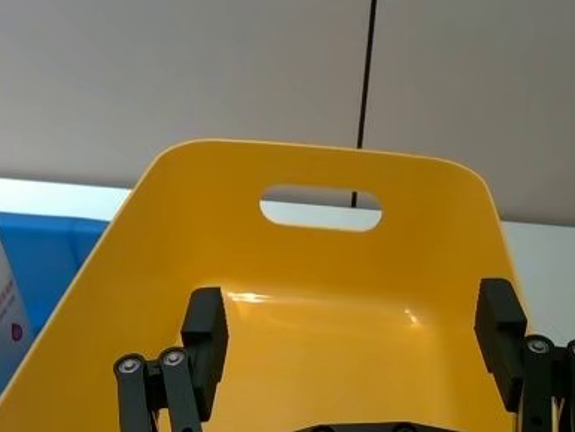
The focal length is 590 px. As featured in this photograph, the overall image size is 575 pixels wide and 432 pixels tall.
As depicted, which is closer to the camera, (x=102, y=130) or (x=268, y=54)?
(x=268, y=54)

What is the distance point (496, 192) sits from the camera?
488 millimetres

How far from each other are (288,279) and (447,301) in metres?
0.108

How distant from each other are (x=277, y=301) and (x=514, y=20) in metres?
0.253

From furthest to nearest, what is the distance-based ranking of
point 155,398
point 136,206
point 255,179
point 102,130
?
1. point 102,130
2. point 255,179
3. point 136,206
4. point 155,398

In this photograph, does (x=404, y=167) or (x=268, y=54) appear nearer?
(x=404, y=167)

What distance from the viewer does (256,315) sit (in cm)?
39.2

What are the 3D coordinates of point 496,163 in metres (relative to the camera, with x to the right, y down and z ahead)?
(0.171, -0.043, 0.470)

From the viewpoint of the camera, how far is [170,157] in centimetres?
33.7

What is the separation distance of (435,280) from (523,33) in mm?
186

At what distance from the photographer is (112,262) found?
0.276 meters

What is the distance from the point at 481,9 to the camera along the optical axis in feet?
1.294

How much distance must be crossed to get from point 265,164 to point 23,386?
0.180 metres

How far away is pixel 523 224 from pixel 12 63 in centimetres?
44.0

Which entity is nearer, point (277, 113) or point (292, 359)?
point (292, 359)

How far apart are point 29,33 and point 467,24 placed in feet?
1.054

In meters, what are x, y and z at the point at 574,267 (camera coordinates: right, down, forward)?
(0.232, 0.041, 0.456)

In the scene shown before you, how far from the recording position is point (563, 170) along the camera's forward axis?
1.528 feet

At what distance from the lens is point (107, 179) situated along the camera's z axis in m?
0.535

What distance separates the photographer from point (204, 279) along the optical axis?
0.396 meters

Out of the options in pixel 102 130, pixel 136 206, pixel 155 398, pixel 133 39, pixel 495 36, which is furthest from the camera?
pixel 102 130

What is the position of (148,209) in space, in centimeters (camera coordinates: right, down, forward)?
(-7.5, -0.3, 32.5)

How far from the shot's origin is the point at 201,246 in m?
0.384
